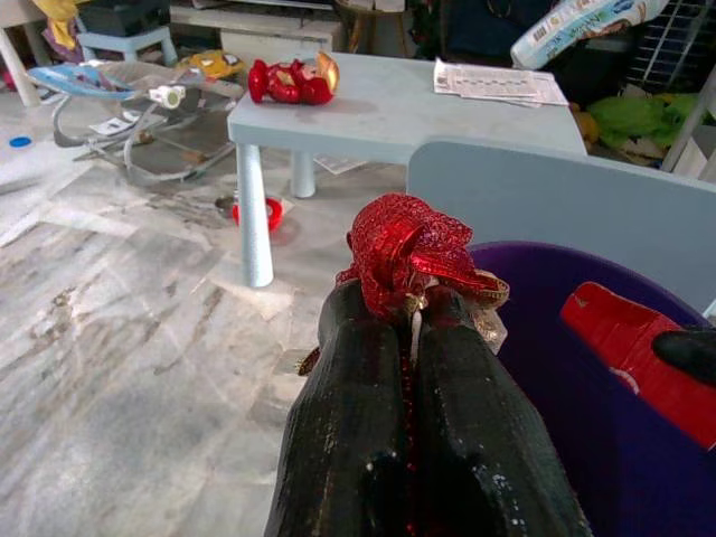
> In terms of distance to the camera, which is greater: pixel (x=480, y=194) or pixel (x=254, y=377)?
pixel (x=254, y=377)
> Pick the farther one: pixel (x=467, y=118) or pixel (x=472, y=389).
pixel (x=467, y=118)
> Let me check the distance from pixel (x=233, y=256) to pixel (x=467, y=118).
71.6 cm
